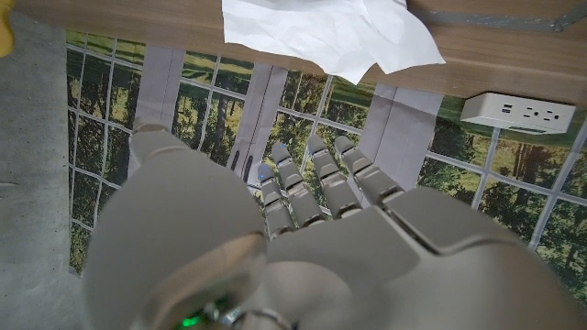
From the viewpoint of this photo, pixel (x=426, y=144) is 475 mm away.
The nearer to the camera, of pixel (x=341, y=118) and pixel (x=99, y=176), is pixel (x=341, y=118).
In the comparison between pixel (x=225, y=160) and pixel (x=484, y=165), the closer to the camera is pixel (x=484, y=165).
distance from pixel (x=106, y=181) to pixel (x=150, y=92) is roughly 364 mm
